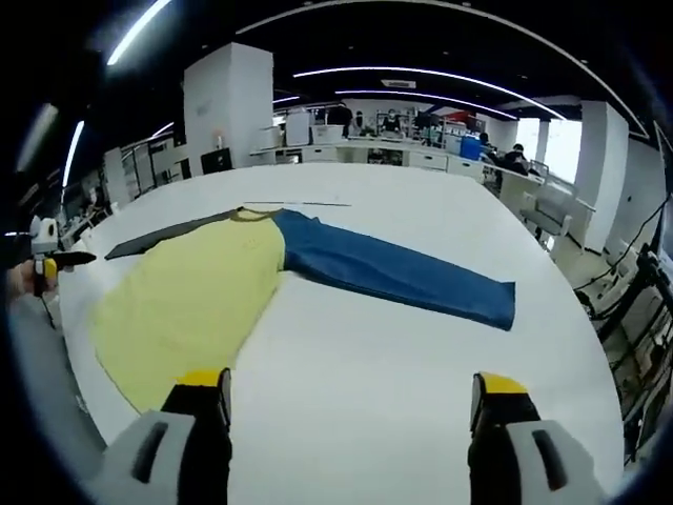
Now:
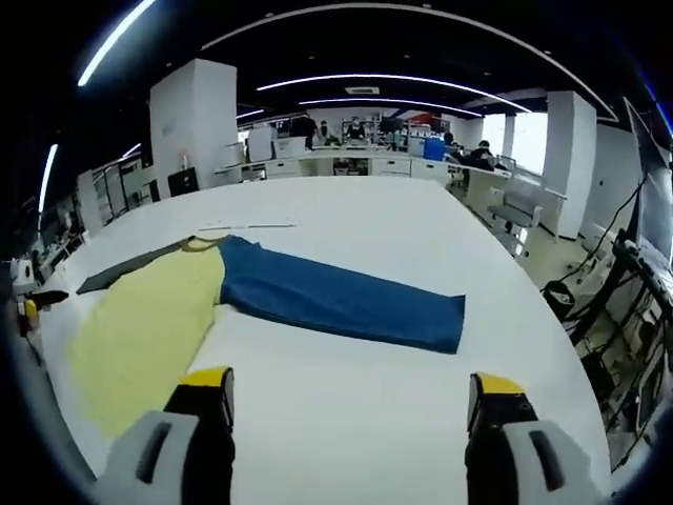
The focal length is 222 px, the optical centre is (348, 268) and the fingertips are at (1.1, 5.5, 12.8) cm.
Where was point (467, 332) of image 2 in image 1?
[518, 314]
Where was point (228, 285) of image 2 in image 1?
[294, 252]
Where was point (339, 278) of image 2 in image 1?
[400, 255]
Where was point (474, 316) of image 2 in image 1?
[522, 301]
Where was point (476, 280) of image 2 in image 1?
[521, 271]
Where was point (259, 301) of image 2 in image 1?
[326, 269]
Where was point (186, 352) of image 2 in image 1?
[248, 316]
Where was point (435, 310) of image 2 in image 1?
[490, 292]
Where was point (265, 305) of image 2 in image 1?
[334, 274]
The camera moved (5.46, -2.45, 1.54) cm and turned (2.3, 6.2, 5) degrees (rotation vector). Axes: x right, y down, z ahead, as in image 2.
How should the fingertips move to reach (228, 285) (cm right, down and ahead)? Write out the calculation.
Same point in image 1: (294, 252)
Lens distortion: too large to triangulate
Depth by eye ≈ 27.3 cm
Right of the camera ≈ -16.4 cm
Down from the camera ≈ 2.3 cm
Offset = (right, down, depth) − fingertips = (-16.4, 2.3, 27.3) − (1.1, 5.5, 12.8) = (-17.5, -3.2, 14.5) cm
If I closed now, would that point be between the fingertips? no
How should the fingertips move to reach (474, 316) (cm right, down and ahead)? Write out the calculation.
Same point in image 1: (522, 301)
Lens distortion: too large to triangulate
Depth by eye ≈ 23.6 cm
Right of the camera ≈ 15.4 cm
Down from the camera ≈ 5.8 cm
Offset = (right, down, depth) − fingertips = (15.4, 5.8, 23.6) − (1.1, 5.5, 12.8) = (14.3, 0.3, 10.8) cm
If I closed now, would that point be between the fingertips? no
